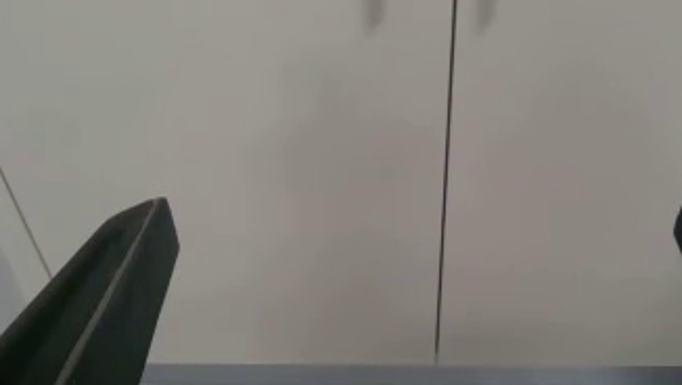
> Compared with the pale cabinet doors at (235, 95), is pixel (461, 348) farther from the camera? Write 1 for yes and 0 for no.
1
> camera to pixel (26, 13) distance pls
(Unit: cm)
Looks like 56.2 cm.
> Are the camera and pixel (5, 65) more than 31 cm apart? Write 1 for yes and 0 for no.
1
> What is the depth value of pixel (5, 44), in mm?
Pixel (5, 44) sits about 580 mm away.
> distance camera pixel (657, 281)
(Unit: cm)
About 69.3 cm.
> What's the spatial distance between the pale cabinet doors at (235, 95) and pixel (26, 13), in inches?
They're about 6.8 in apart.
